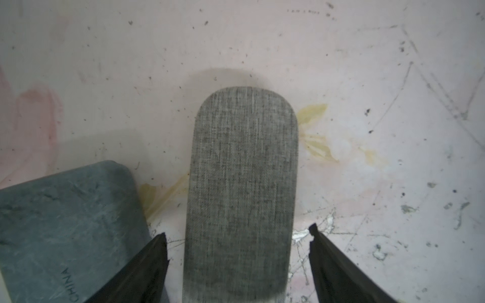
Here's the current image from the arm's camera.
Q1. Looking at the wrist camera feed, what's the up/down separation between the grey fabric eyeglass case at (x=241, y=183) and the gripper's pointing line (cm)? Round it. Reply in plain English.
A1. Should be 3 cm up.

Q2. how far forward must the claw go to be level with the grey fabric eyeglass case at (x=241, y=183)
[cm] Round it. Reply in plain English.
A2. I'd say 1 cm.

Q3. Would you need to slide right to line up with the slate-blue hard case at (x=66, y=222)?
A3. Nope

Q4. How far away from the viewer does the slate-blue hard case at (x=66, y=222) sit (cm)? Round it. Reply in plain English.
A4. It's roughly 9 cm from the lens.

